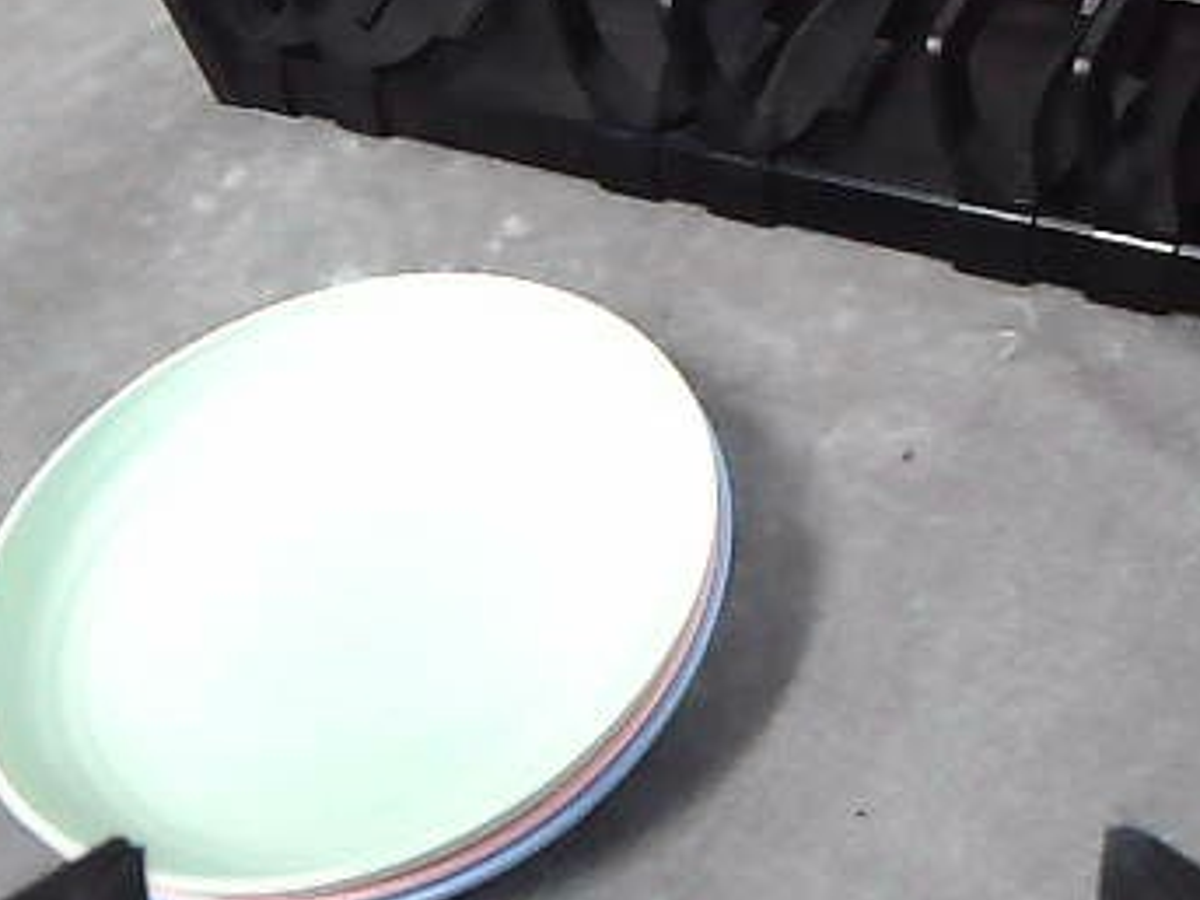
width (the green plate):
7.8 inches
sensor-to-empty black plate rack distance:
20.1 inches
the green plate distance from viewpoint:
17.6 inches
